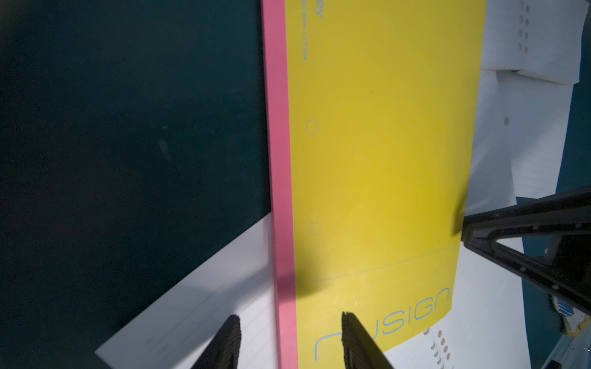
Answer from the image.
<question>how should u move the fingers to reach the cover @ x=378, y=160 (side, height, depth)
Answer in cm. Reply in plain English.</question>
<answer>From the current fingertip position, the cover @ x=378, y=160 is reached by moving 4.8 cm right, 5.2 cm up and 4.9 cm forward.</answer>
